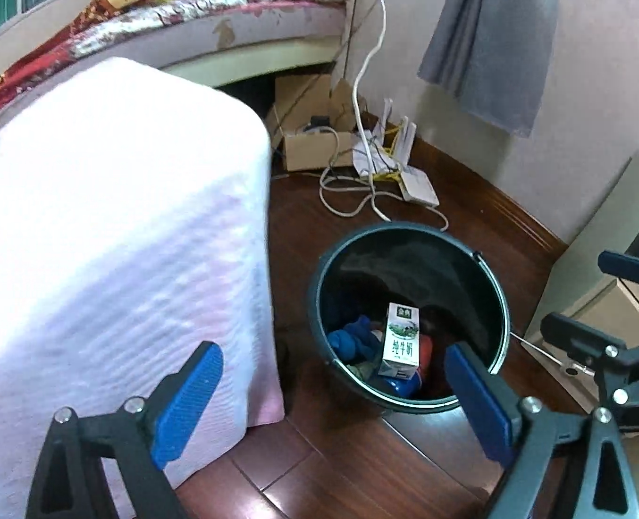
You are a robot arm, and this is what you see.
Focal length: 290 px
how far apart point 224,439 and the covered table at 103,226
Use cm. About 32.2 cm.
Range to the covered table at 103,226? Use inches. Looks like 3.8 in.
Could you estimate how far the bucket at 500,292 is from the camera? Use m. The camera is 0.307 m from the bucket at 500,292.
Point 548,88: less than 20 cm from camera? no
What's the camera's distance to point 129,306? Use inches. The depth is 4.6 in.
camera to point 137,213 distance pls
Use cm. 10.4 cm or so.
